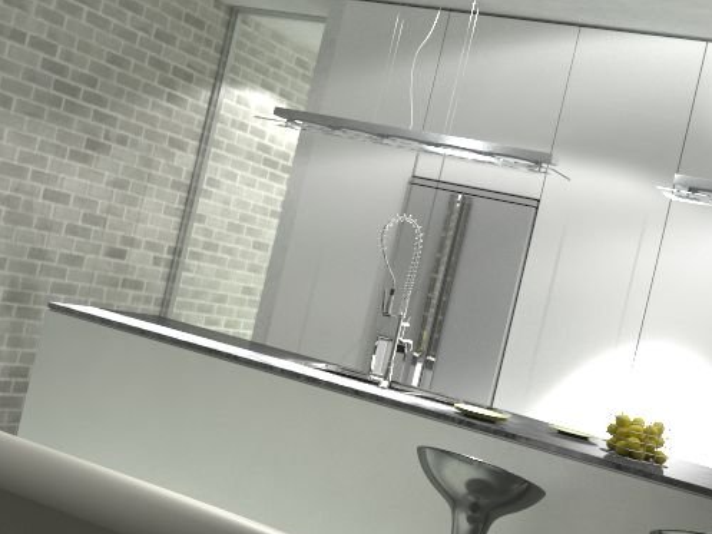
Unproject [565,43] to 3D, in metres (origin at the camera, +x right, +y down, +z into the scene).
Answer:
(1.12, -1.20, 6.83)

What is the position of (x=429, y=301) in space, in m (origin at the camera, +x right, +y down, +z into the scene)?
(0.40, 0.19, 6.94)

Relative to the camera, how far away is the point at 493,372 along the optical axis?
6766mm

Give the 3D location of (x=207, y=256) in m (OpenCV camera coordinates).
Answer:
(-0.99, -0.07, 8.41)

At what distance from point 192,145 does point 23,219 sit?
1.64 metres

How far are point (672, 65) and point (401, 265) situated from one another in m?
1.78

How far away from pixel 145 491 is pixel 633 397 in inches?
141

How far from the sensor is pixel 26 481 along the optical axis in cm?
361

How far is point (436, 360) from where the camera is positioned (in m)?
6.91

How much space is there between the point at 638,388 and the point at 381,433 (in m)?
2.00

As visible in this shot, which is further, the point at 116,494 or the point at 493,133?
the point at 493,133

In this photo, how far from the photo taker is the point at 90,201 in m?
7.62

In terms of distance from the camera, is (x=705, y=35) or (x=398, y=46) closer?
(x=705, y=35)

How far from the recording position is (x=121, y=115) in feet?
25.3

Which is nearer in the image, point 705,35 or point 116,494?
point 116,494

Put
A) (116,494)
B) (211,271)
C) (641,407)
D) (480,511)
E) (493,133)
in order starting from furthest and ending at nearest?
(211,271) → (493,133) → (641,407) → (480,511) → (116,494)

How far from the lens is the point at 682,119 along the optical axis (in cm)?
653

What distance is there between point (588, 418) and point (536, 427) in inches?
55.7

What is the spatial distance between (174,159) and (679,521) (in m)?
4.74

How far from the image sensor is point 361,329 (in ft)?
23.5

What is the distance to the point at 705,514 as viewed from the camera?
175 inches

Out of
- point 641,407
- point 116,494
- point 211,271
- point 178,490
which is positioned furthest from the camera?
point 211,271

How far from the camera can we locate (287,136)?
8.25 m
